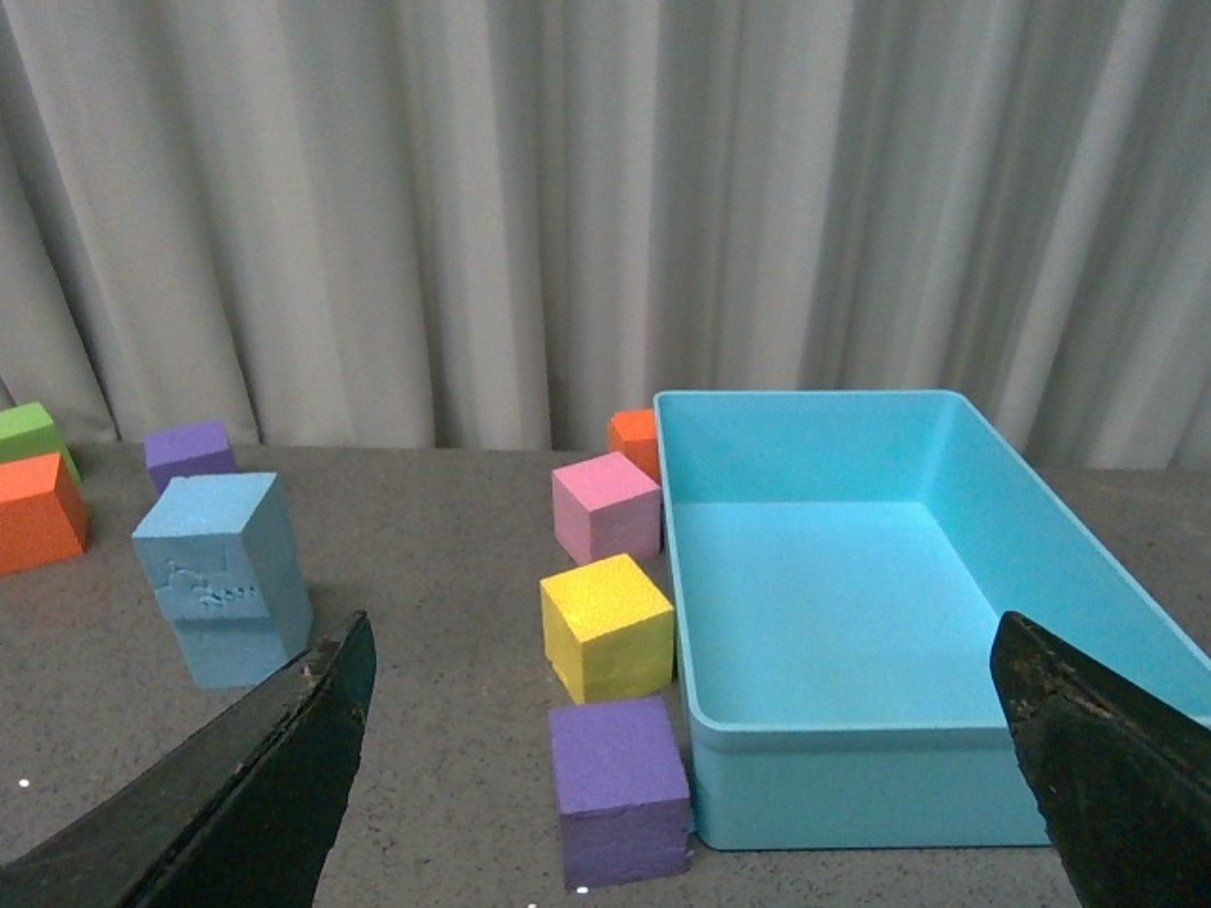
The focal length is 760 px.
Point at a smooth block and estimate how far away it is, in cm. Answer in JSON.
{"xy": [619, 774], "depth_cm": 34.1}
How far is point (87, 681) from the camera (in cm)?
46.6
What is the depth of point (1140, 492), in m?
0.657
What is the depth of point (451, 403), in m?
0.735
